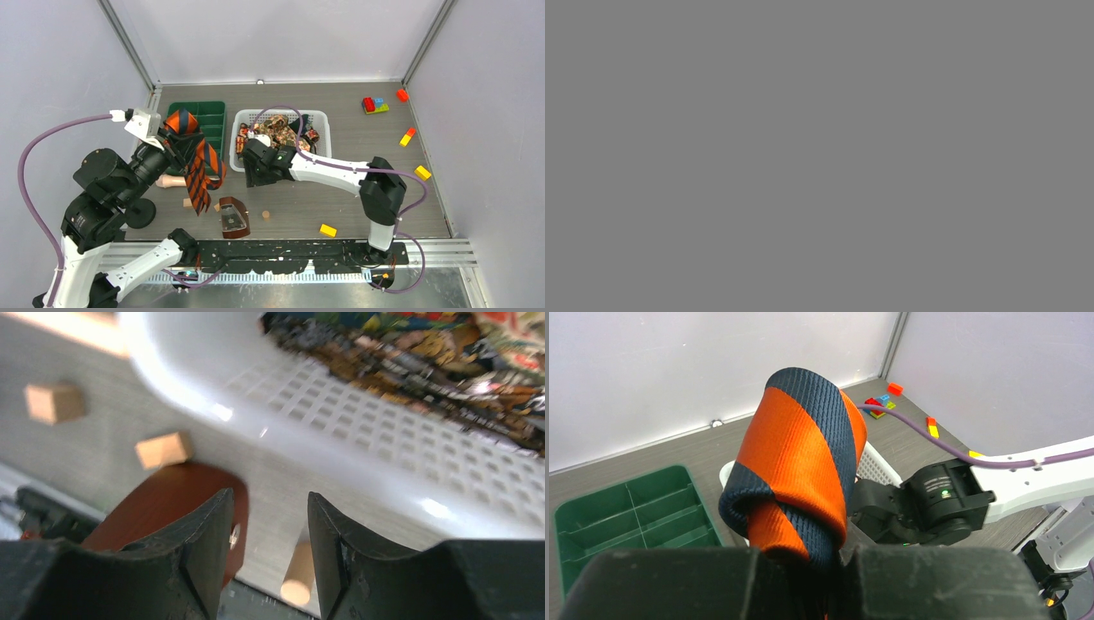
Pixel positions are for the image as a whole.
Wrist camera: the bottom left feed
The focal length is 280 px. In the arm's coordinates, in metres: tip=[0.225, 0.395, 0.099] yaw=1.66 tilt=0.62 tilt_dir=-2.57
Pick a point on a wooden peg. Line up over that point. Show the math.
Wooden peg: at (297, 574)
Going straight down, the gripper lands at: (303, 454)
Error right in the picture ≈ 0.007 m (measured in the arm's xy plane; from this camera angle, the point appears left of the landing spot)
Error up in the picture ≈ -0.088 m
Picture right, in the arm's axes = (cos(yaw), sin(yaw)) = (cos(1.66), sin(1.66)) = (-0.089, 0.996)
Picture up, in the arm's axes = (-sin(yaw), cos(yaw)) = (-0.996, -0.089)
Move = error right · picture right + error up · picture up = 0.007 · (-0.089, 0.996) + (-0.088) · (-0.996, -0.089) = (0.087, 0.015) m
Target = tip + move = (0.225, 0.395) + (0.087, 0.015) = (0.312, 0.410) m
Distance to move = √(0.087² + 0.015²) = 0.088 m
Lined up before moving (within 0.02 m)? 0.088 ≥ 0.02, so no
